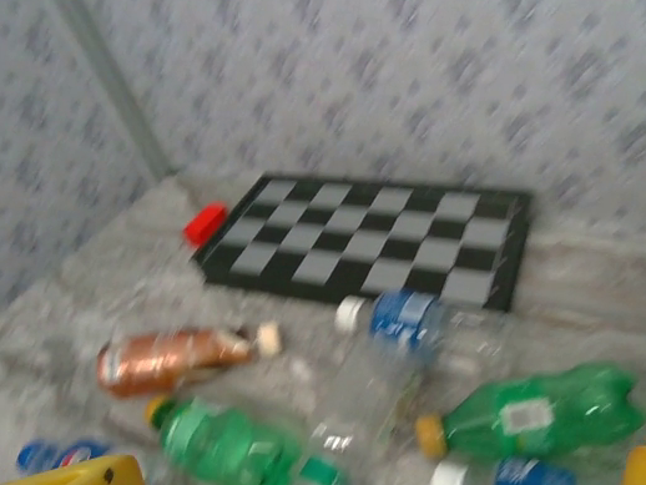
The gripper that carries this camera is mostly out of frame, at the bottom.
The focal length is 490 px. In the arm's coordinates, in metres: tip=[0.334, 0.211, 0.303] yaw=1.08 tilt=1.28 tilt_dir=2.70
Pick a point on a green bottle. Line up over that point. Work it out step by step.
Green bottle: at (539, 417)
Where the gripper would land: below the image
Error right in the image ≈ 0.074 m
Error up in the image ≈ 0.144 m
Image right, in the arm's axes = (cos(yaw), sin(yaw)) = (cos(1.08), sin(1.08)) = (0.471, 0.882)
Image up, in the arm's axes = (-sin(yaw), cos(yaw)) = (-0.882, 0.471)
Move = error right × image right + error up × image up = 0.074 × (0.471, 0.882) + 0.144 × (-0.882, 0.471) = (-0.092, 0.133) m
Target = tip + move = (0.334, 0.211) + (-0.092, 0.133) = (0.242, 0.344) m
Distance to move = √((-0.092)² + 0.133²) = 0.162 m
Lined up already (within 0.02 m)? 0.162 ≥ 0.02, so no
